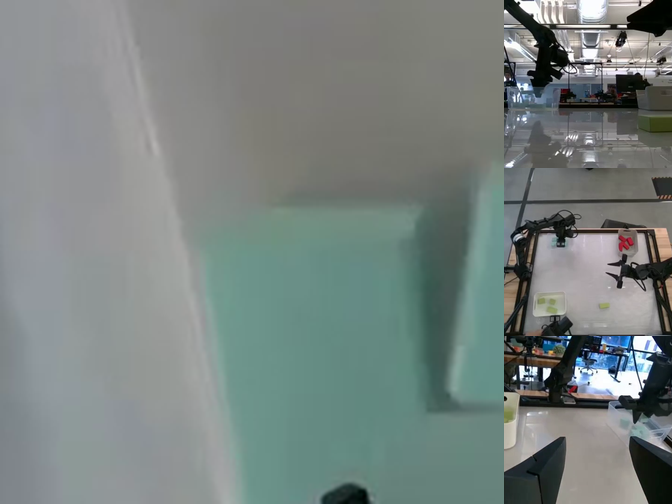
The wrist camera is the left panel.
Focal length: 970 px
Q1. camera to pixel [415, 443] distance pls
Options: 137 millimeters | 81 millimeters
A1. 81 millimeters

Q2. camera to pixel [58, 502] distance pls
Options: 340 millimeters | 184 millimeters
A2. 184 millimeters

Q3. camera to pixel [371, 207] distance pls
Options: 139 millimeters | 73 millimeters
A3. 139 millimeters

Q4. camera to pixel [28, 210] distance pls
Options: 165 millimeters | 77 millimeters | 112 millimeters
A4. 165 millimeters

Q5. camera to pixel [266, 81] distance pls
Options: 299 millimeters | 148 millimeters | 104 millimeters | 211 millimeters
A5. 148 millimeters

